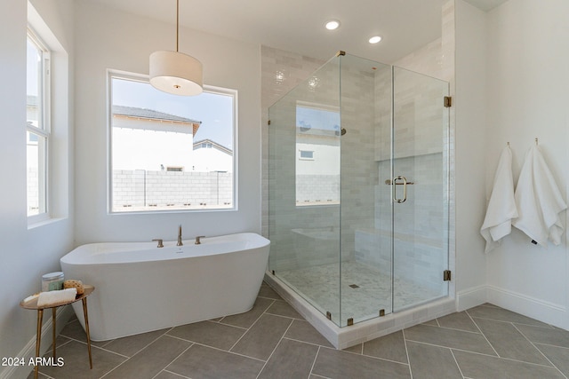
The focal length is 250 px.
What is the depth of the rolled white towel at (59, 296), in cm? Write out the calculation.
Edges: (37, 300), (76, 295)
Real size ≈ 23.5 cm
Size in pixels = √((76 - 37)² + (300 - 295)²) = 39 px
Depth = focal length · real size / size in pixels = 250 · 23.5 / 39 = 150.6 cm
